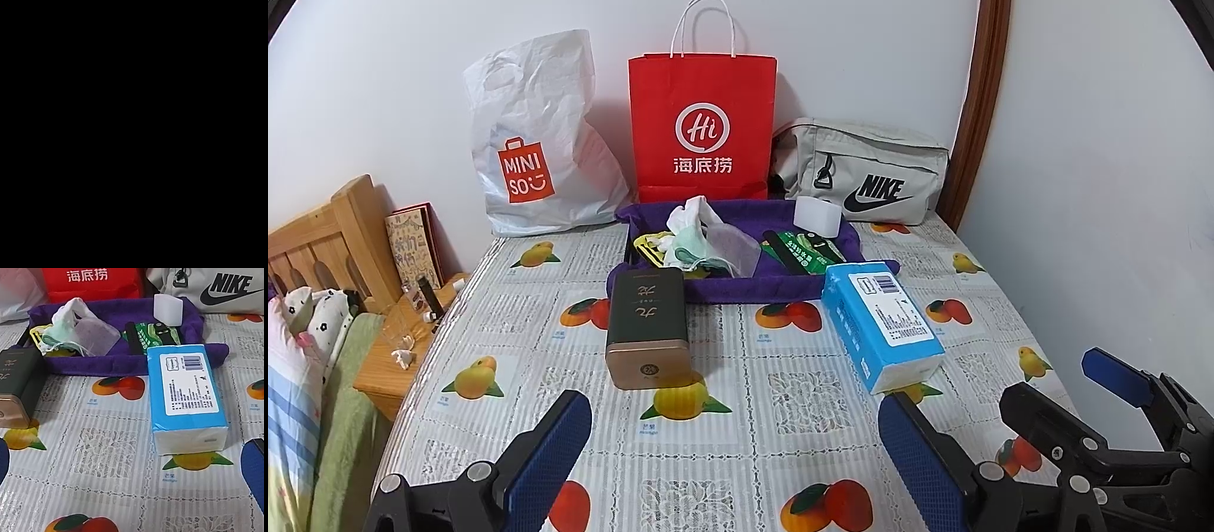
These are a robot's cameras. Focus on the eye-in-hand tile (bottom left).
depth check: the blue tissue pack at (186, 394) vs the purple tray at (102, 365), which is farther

the purple tray

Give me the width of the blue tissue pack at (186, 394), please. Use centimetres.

8.9 cm

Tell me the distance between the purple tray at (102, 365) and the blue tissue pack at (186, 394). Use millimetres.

164 mm

